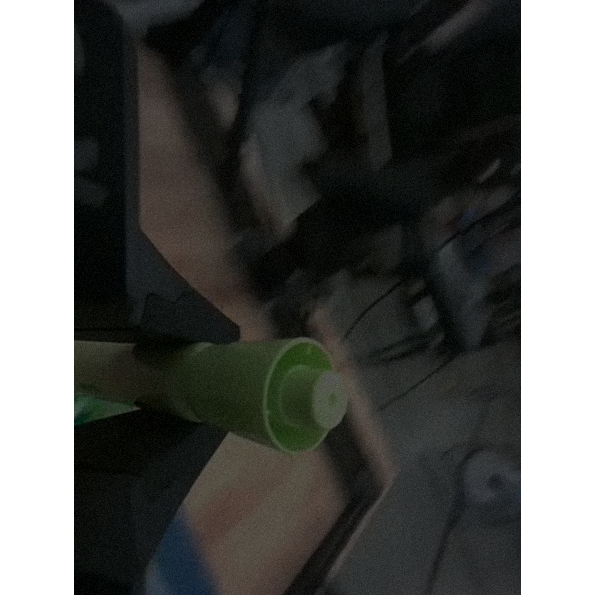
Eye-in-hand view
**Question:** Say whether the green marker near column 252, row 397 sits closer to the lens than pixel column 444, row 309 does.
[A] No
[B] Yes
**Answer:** [B]

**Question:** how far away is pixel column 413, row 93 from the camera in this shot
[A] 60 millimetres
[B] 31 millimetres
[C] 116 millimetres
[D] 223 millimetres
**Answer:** [D]

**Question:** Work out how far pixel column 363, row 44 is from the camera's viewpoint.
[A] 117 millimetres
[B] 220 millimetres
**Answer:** [B]

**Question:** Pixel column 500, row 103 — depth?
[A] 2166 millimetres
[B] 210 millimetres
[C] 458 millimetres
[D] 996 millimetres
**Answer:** [B]

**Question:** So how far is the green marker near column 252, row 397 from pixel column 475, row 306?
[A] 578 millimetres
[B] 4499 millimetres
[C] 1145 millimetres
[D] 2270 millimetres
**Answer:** [C]

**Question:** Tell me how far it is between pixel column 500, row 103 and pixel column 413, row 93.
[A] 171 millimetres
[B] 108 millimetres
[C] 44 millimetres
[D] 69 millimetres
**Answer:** [C]

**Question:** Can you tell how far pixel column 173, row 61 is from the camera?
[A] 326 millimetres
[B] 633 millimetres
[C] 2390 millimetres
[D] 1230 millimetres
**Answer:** [B]

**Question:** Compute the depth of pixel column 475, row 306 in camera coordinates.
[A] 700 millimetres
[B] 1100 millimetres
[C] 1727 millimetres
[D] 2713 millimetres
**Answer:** [B]

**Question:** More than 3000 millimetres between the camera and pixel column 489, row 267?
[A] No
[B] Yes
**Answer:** [A]

